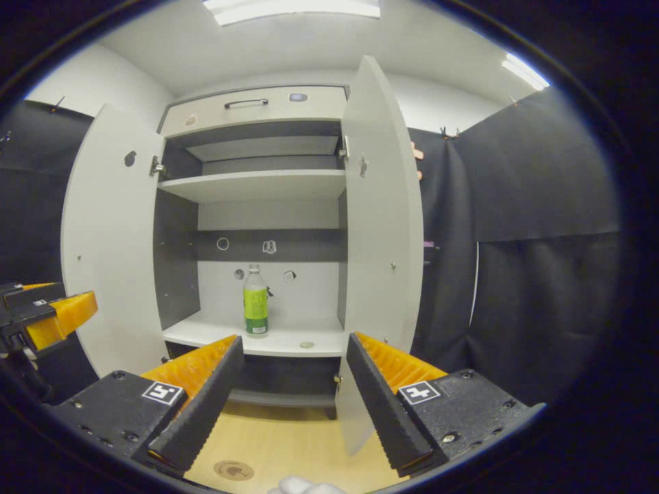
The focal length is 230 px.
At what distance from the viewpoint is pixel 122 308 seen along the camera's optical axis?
0.281 metres

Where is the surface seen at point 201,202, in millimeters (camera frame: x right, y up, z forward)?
(-425, 175, 636)

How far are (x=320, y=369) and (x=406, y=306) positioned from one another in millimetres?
583

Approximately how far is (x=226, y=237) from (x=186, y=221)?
5.84 inches

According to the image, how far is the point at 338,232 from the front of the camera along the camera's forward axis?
0.680m

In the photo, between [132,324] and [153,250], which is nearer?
[132,324]

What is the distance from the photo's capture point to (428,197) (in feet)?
3.106

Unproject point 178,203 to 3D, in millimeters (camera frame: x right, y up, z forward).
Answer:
(-428, 149, 513)

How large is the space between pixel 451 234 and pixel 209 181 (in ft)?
3.298

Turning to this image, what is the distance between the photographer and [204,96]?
15.71 inches

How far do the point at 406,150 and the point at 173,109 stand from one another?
638 millimetres

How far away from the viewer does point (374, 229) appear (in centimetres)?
28.9

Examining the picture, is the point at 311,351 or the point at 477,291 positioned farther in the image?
the point at 477,291

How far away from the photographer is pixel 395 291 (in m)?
0.216

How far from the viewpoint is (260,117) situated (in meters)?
0.420

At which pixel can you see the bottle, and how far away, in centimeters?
[255,303], 49.9 centimeters

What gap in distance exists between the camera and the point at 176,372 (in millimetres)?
74
